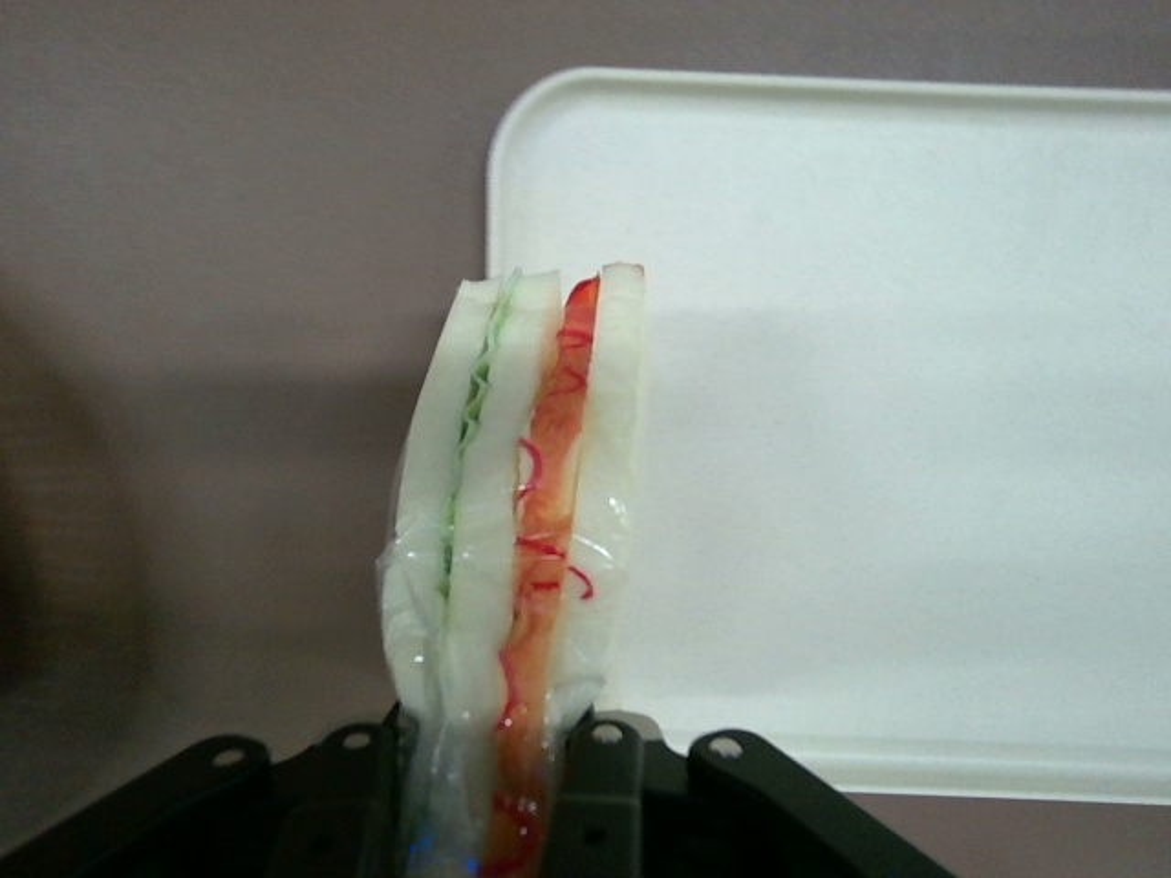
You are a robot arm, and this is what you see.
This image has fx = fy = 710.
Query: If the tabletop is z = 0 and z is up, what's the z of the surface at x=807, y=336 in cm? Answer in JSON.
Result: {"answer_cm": 0.0}
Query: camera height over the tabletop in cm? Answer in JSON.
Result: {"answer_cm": 26.1}
